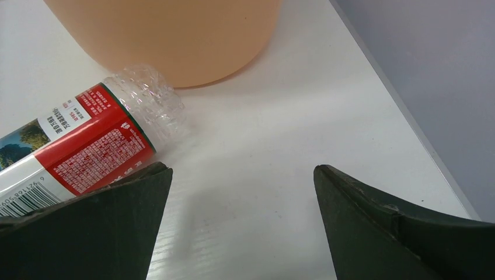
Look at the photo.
Prompt: Report fingertip-to-bin near (170, 35) range. (Unit: millimetres)
Response: 107 mm

Prompt: how far do I still have to push forward to be even with the red-label bottle near (88, 140)
(Unit: millimetres)
Response: 12 mm

Prompt: In this wrist-cam shot, is the red-label bottle near (88, 140) on the left or the right side of the fingers?
Response: Left

